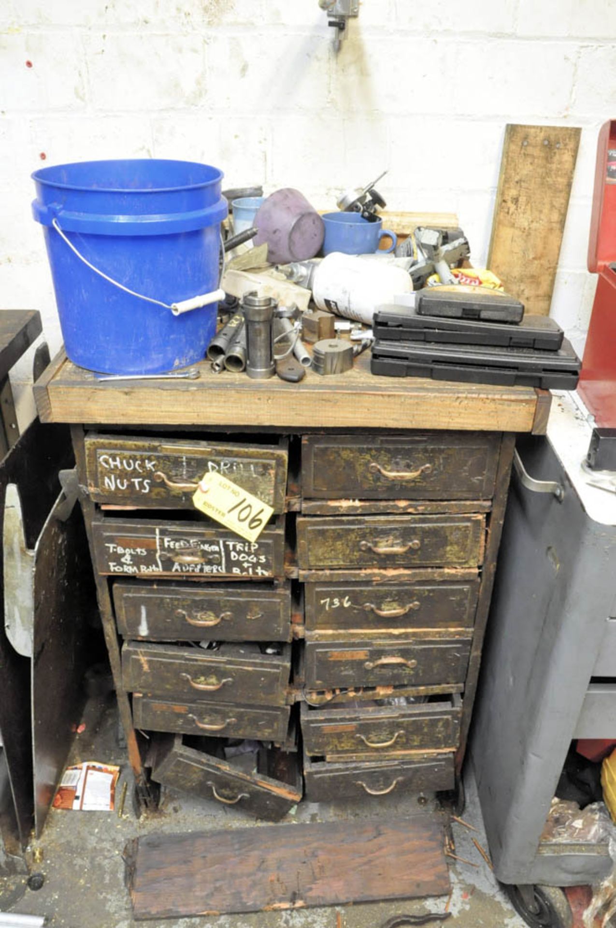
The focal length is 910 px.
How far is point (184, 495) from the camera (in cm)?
157.6
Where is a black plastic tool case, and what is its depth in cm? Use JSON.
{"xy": [478, 365], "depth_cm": 152.5}
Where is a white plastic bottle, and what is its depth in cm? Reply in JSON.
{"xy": [356, 285], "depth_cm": 170.9}
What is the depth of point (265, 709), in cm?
184.9
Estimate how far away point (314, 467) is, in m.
1.585
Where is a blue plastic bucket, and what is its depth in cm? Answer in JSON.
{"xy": [135, 256], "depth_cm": 141.1}
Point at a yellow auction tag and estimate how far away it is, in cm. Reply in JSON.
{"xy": [232, 506], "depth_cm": 156.5}
